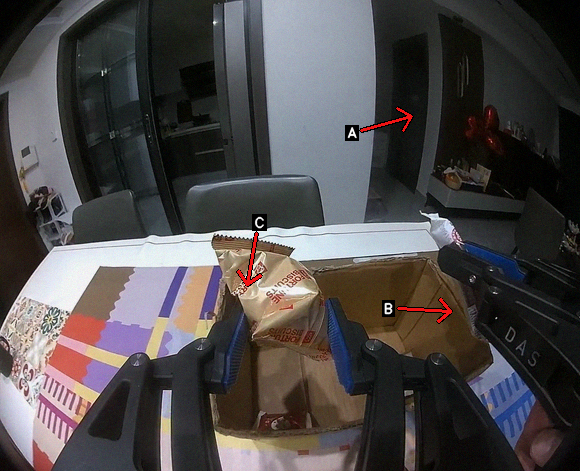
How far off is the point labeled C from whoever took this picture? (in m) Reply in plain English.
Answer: The point labeled C is at a depth of 0.10 metres.
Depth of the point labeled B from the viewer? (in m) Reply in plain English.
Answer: The point labeled B sits 0.18 metres from the camera.
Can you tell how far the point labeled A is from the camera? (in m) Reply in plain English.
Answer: The distance between the lens and the point labeled A is 2.15 metres.
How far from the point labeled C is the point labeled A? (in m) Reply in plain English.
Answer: The straight-line distance between the point labeled A and the point labeled C is 3.08 metres.
